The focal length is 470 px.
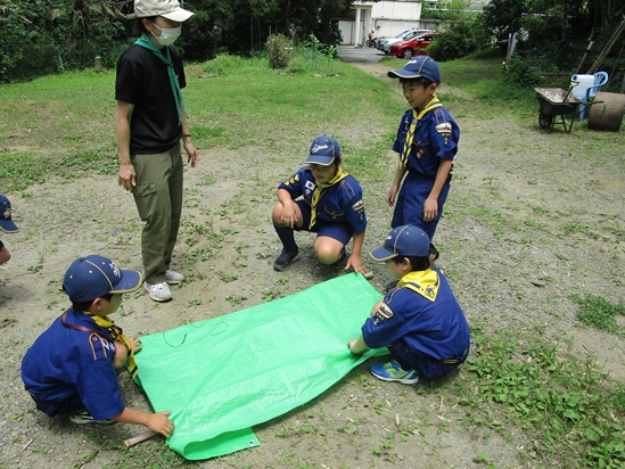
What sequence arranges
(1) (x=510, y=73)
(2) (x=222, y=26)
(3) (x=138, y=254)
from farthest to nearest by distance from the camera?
(2) (x=222, y=26) > (1) (x=510, y=73) > (3) (x=138, y=254)

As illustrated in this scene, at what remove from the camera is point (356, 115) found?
9.90 meters

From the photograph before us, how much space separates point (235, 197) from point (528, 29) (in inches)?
727

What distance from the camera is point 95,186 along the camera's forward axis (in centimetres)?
563

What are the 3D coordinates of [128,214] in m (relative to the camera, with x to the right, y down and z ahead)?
(-1.91, -0.20, 4.85)

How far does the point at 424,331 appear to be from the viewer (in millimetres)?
2446

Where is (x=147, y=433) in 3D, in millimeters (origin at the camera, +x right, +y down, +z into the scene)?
(-786, 946, 2205)

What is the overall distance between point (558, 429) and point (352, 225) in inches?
74.9

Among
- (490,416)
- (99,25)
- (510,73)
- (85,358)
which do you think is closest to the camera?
(85,358)

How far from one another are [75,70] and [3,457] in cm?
1812

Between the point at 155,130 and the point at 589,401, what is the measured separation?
3.03m

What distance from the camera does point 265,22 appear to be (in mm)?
22442

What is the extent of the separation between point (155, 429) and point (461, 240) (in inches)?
130

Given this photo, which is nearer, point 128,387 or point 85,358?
point 85,358

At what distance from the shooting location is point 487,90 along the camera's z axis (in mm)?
13369

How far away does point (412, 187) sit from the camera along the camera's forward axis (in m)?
3.36

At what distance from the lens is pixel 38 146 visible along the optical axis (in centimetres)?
718

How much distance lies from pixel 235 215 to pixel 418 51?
78.2 ft

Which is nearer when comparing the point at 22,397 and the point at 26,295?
the point at 22,397

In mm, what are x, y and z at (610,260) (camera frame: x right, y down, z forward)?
(2749, 237, 4265)

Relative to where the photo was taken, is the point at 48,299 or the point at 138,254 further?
the point at 138,254

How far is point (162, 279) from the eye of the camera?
3422mm

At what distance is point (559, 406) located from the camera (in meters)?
2.45
